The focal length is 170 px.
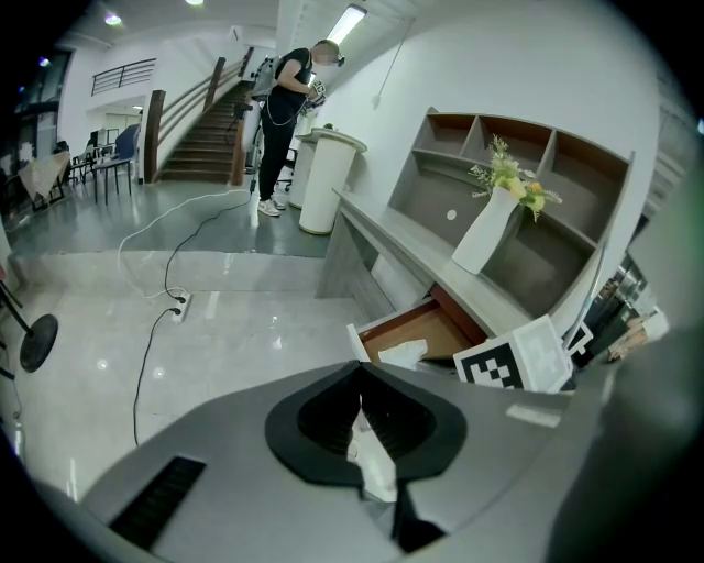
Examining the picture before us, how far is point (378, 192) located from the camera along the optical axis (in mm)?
1168

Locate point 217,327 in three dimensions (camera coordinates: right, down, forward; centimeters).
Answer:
(-71.7, 24.1, 71.0)

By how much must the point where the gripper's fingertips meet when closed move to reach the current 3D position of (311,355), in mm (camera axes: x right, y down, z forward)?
(-227, 331, 689)

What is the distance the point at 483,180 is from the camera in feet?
1.209

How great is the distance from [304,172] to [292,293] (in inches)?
49.83

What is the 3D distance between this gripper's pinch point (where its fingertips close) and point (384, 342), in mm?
251

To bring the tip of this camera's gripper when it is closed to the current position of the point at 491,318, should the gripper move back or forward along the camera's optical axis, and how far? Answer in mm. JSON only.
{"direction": "forward", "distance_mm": 124}

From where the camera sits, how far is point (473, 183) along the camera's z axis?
1.847 ft

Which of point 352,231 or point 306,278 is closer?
point 352,231

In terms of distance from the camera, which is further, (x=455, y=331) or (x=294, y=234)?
(x=294, y=234)

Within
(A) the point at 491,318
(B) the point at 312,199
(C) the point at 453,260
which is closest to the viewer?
(A) the point at 491,318

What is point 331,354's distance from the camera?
84.6 cm

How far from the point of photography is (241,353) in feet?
2.193

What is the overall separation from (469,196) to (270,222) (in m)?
1.328

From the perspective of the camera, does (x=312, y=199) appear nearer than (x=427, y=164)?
No

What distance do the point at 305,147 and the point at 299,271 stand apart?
132.9 cm

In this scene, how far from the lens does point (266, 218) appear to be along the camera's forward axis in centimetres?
125.6

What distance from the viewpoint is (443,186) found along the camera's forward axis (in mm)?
695

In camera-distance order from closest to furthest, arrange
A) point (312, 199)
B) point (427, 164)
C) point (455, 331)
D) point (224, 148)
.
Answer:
1. point (455, 331)
2. point (427, 164)
3. point (312, 199)
4. point (224, 148)

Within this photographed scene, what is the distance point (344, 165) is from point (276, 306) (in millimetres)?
1070

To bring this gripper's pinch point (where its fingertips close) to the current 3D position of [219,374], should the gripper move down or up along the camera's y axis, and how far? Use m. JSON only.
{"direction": "down", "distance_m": 0.358}

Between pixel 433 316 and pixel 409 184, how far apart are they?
2.527 ft

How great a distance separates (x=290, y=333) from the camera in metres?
0.855

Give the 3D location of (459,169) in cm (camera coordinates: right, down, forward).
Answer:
(48.1, -51.2, 60.5)

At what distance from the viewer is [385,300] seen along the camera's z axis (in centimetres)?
87.3

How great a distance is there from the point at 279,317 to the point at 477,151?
1.281 meters

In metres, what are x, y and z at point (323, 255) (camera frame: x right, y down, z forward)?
(-0.199, -0.168, 1.071)
